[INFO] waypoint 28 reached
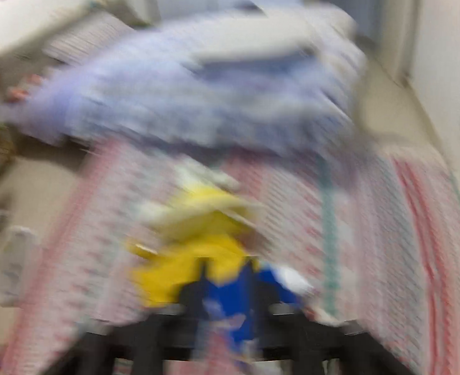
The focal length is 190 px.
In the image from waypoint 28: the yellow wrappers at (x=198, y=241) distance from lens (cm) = 22.6
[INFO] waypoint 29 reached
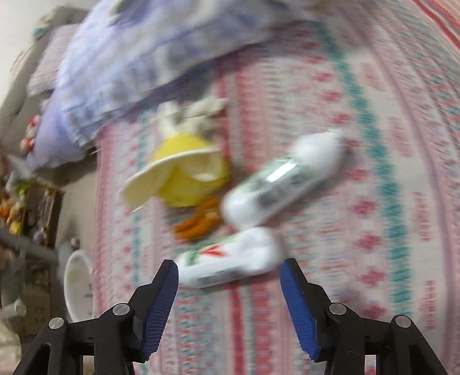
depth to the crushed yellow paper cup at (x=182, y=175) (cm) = 18.5
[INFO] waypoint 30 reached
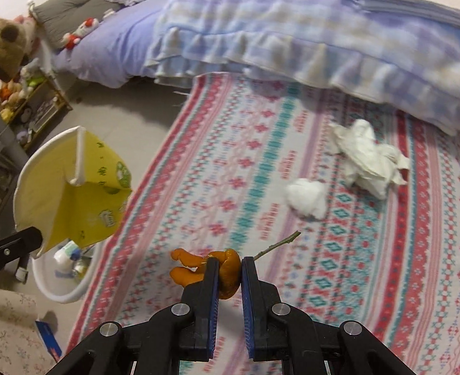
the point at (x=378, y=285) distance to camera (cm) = 13.7
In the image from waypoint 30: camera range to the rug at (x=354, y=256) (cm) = 15.8
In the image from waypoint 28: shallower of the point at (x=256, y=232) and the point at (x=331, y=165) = point at (x=256, y=232)
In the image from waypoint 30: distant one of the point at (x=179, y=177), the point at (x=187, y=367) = point at (x=179, y=177)
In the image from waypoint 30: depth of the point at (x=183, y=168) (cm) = 26.2
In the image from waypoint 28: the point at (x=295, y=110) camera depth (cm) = 25.5
